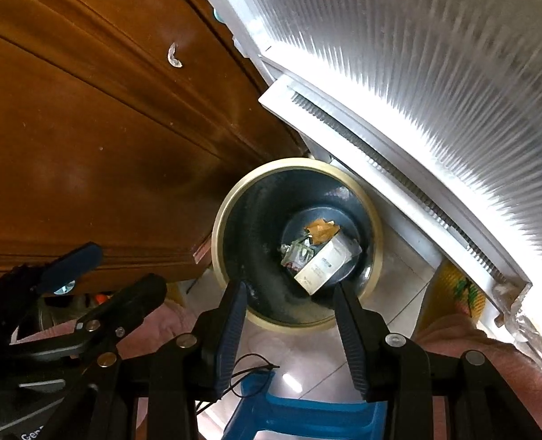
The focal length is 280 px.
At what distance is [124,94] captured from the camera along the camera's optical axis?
0.182 metres

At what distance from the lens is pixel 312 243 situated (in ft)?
1.608

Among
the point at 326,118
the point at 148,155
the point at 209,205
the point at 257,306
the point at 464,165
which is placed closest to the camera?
the point at 464,165

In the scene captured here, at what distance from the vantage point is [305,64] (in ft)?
0.414

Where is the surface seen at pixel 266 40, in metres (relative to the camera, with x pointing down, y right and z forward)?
(-0.108, -0.004, 0.141)

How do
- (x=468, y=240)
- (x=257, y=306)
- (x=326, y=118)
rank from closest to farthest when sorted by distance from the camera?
(x=468, y=240), (x=326, y=118), (x=257, y=306)

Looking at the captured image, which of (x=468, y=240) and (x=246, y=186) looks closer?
(x=468, y=240)

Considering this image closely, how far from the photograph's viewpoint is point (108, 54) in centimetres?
14.3

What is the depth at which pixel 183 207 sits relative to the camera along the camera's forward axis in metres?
0.377

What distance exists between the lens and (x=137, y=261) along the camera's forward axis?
14.58 inches

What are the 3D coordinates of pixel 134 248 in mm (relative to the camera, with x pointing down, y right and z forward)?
(39, -190, 348)

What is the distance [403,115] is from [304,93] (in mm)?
67

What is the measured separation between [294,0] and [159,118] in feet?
0.590

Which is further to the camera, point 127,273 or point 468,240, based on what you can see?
point 127,273

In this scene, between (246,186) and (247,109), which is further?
(246,186)

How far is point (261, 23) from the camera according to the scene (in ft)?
0.423

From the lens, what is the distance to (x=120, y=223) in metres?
0.293

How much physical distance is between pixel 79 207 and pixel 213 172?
0.617 feet

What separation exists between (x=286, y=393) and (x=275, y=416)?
5.31 inches

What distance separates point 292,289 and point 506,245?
402 millimetres

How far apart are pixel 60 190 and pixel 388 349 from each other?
265 mm

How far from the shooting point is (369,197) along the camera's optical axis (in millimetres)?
279

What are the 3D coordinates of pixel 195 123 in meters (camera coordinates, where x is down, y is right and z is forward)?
(-0.101, -0.080, 0.269)
